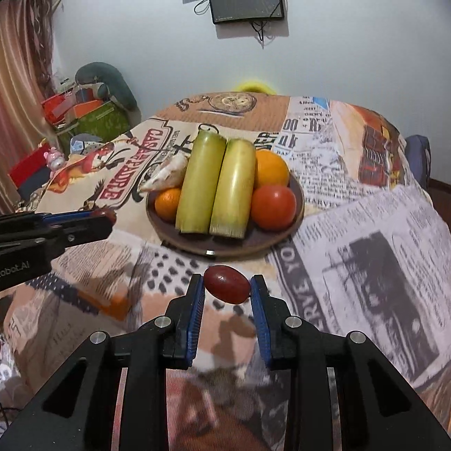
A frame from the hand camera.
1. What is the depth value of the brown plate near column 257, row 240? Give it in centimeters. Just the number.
20.8
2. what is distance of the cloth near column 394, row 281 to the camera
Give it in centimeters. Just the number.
17.0
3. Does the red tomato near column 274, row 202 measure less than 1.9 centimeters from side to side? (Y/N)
N
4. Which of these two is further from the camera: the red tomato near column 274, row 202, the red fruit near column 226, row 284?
red tomato
